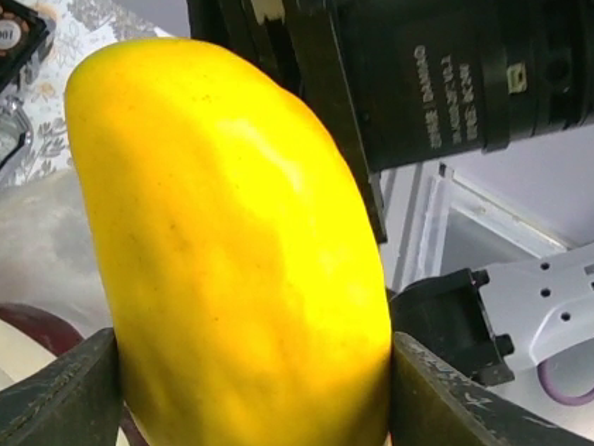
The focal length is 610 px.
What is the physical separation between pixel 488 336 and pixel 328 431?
0.286 m

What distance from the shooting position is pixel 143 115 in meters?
0.114

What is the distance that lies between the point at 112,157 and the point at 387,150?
0.086 metres

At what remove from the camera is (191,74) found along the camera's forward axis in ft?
0.381

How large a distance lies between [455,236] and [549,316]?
0.294m

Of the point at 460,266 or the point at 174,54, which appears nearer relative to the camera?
the point at 174,54

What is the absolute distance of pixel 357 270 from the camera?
0.397ft

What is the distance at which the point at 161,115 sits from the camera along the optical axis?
4.45 inches

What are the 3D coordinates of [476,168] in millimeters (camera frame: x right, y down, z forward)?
(207, -62, 724)

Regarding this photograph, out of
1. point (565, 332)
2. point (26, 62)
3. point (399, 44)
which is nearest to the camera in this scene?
point (399, 44)

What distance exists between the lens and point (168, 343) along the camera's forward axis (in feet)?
0.393

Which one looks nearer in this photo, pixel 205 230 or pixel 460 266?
pixel 205 230

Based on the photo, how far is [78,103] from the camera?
121mm

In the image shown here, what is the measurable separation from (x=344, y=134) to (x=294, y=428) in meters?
0.076

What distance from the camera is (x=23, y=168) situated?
47.5 centimetres

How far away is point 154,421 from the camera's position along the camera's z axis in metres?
0.129

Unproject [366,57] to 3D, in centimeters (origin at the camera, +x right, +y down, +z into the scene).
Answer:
(1.8, -4.3, 16.5)

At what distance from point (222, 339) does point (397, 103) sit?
86 mm

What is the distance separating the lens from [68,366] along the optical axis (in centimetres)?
11.2

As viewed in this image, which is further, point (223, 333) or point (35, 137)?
point (35, 137)

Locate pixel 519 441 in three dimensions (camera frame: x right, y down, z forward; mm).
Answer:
(30, 30, 82)

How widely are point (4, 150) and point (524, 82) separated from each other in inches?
16.82

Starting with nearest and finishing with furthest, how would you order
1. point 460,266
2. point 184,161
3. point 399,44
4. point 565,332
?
point 184,161 → point 399,44 → point 565,332 → point 460,266
